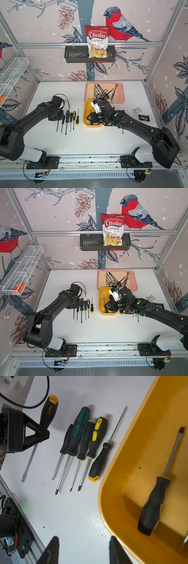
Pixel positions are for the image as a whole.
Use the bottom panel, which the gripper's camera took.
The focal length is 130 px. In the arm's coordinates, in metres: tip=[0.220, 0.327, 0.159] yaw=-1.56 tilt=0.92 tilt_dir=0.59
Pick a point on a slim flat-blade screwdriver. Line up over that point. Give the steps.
Slim flat-blade screwdriver: pixel (160, 490)
Going straight down, the gripper lands at: (131, 524)
Gap right in the image ≈ 0.042 m
Gap up in the image ≈ 0.046 m
Image right, in the arm's axes = (cos(yaw), sin(yaw)) = (cos(-1.56), sin(-1.56)) = (0.011, -1.000)
Image up, in the arm's axes = (-sin(yaw), cos(yaw)) = (1.000, 0.011)
Move = gap right × image right + gap up × image up = 0.042 × (0.011, -1.000) + 0.046 × (1.000, 0.011) = (0.046, -0.041) m
Target = tip + move = (0.220, 0.327) + (0.046, -0.041) = (0.266, 0.286) m
Distance to move = √(0.046² + (-0.041)²) = 0.062 m
Already lined up (within 0.02 m)? 0.062 ≥ 0.02, so no
